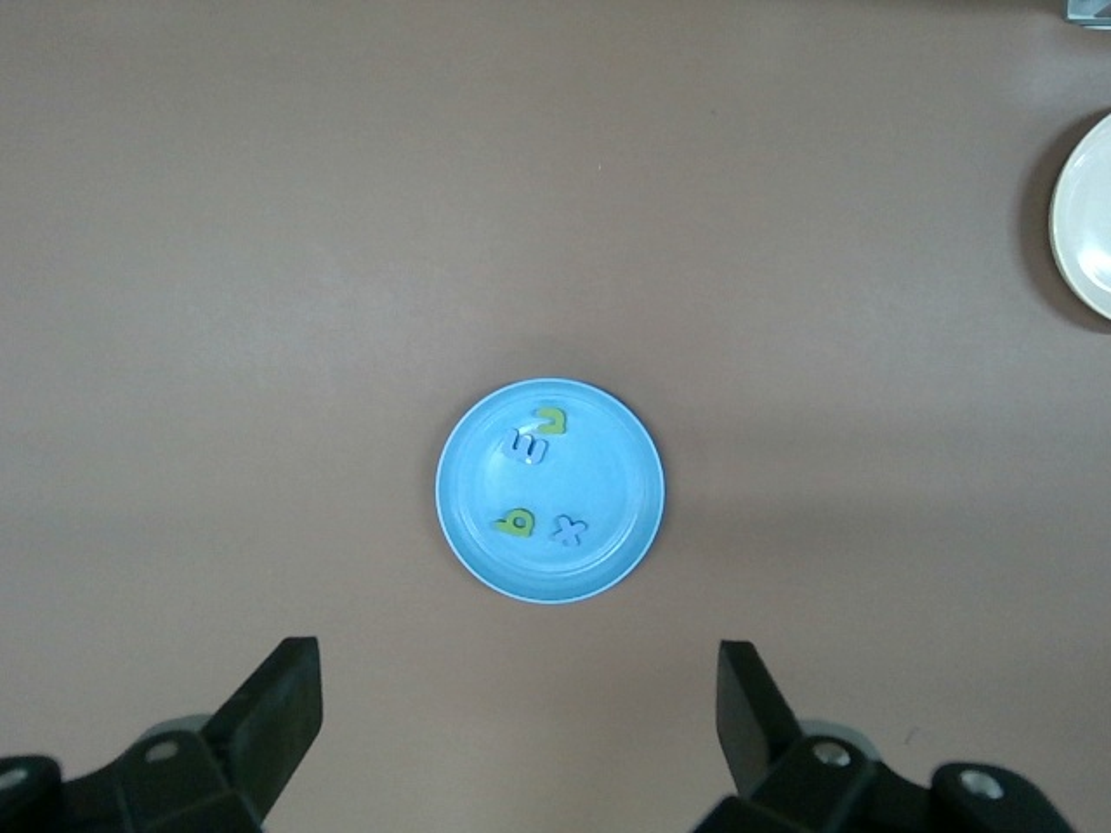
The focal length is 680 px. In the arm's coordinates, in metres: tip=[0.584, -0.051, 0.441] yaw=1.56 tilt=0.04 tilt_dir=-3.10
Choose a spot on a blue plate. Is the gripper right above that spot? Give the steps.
Blue plate: at (549, 478)
Spot straight below the gripper: (552, 471)
Offset right in the image ≈ -0.003 m
Offset up in the image ≈ -0.007 m
Image right, in the arm's axes = (cos(yaw), sin(yaw)) = (cos(1.56), sin(1.56)) = (0.011, 1.000)
Image up, in the arm's axes = (-sin(yaw), cos(yaw)) = (-1.000, 0.011)
Move = offset right × image right + offset up × image up = -0.003 × (0.011, 1.000) + (-0.007) × (-1.000, 0.011) = (0.007, -0.003) m
Goal = tip + move = (0.584, -0.051) + (0.007, -0.003) = (0.591, -0.054) m
Length of the move = √(0.007² + (-0.003)²) = 0.008 m
Lined up (within 0.02 m)? 0.008 < 0.02, so yes
